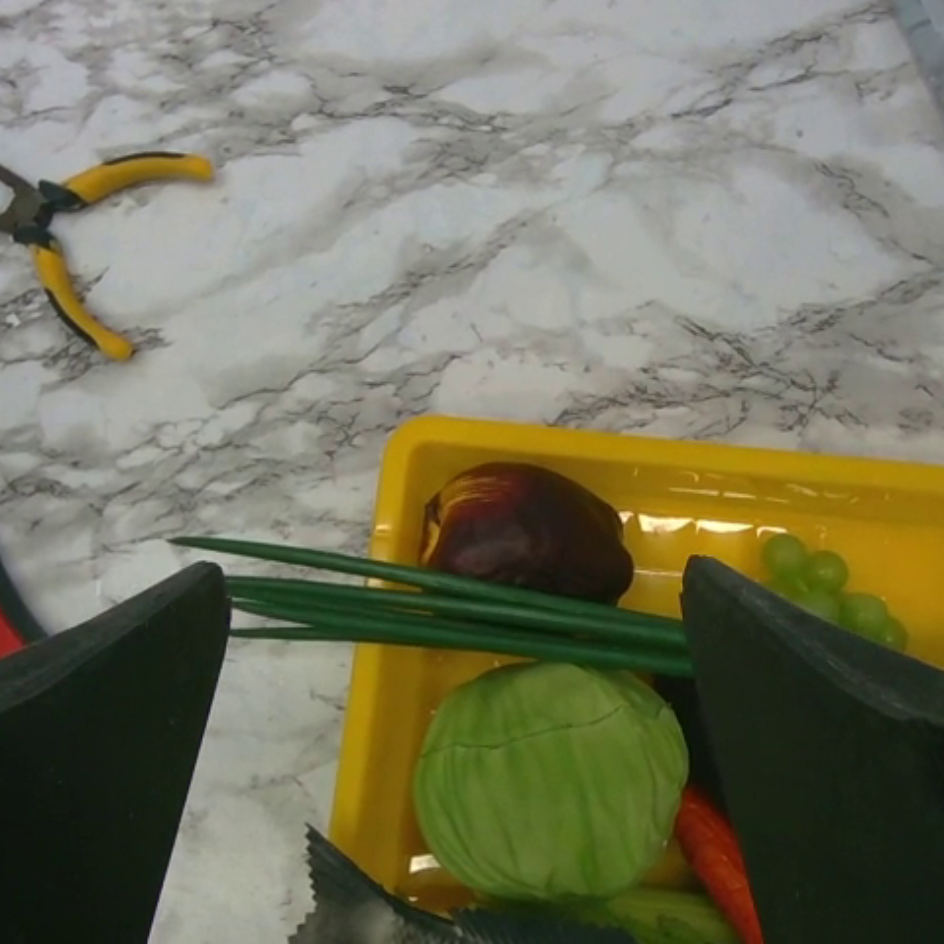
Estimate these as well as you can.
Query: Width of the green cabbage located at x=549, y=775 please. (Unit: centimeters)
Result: 9.3 cm.
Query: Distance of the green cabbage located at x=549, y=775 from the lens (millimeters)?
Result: 244 mm.
